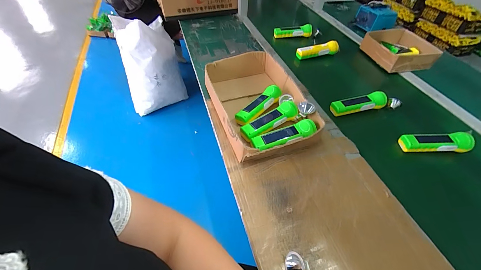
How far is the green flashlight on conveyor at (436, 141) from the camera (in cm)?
59.1
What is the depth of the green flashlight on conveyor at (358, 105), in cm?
68.0
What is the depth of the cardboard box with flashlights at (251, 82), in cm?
64.7
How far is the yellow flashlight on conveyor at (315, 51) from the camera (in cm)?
90.2
